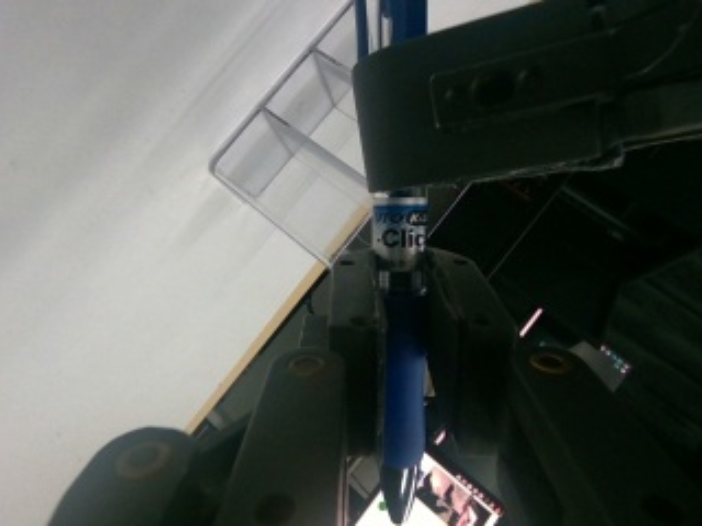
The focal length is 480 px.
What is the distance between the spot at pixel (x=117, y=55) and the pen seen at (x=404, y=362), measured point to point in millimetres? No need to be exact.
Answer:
Approximately 154 mm
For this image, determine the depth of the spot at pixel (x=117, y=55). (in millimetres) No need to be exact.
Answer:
Approximately 170 mm
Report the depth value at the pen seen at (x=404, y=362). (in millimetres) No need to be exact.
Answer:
Approximately 93 mm
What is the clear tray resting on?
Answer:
a white tabletop
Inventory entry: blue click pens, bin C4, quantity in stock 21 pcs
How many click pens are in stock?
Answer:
21 pcs
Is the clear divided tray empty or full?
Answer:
The part of the tray in view looks empty.
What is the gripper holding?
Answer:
a blue pen
